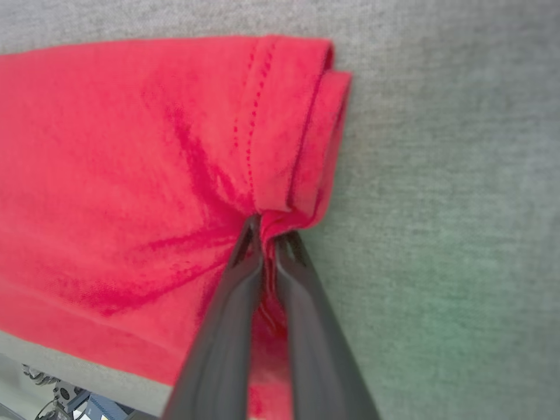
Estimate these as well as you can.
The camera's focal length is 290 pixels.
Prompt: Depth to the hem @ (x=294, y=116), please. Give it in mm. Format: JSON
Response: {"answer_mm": 77}

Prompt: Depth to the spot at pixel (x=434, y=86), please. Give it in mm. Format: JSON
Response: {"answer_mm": 73}

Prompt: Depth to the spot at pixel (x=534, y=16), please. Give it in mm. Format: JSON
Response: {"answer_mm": 65}

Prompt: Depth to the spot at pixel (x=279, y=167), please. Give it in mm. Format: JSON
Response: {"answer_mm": 81}

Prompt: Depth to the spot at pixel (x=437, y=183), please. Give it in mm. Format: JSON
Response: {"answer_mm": 79}

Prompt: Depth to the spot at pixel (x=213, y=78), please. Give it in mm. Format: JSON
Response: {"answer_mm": 83}

